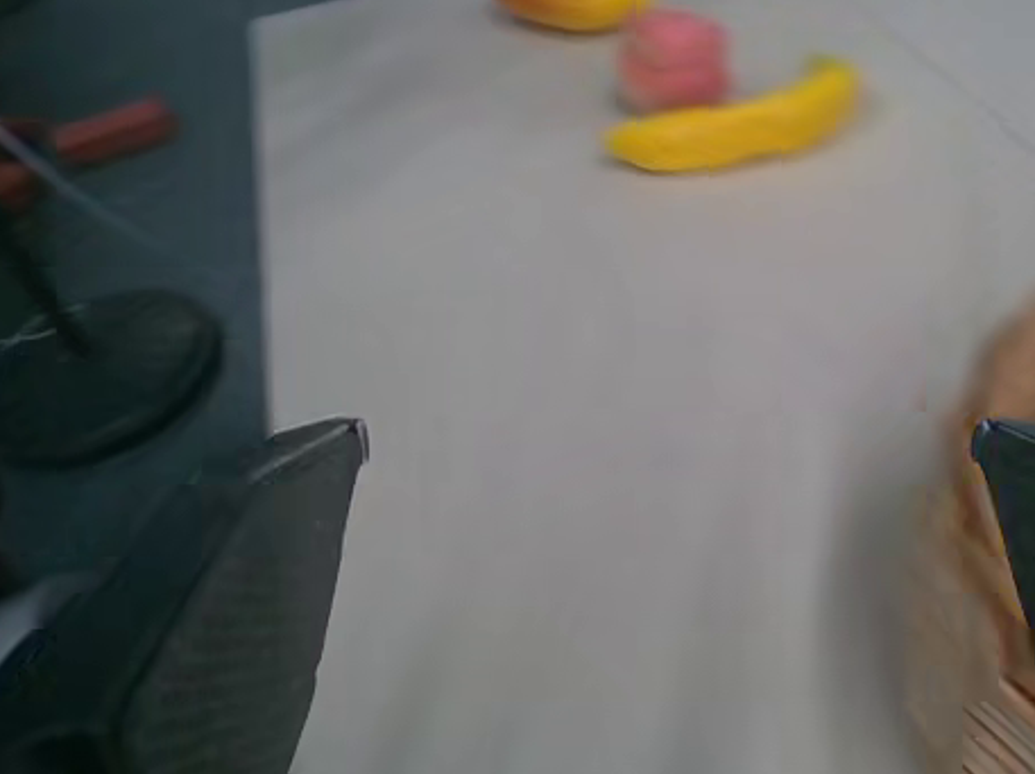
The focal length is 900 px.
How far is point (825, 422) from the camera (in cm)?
33.6
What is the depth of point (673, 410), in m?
0.348
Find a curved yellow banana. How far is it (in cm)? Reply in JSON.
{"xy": [784, 121], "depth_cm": 44.6}
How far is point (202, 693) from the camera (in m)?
0.063
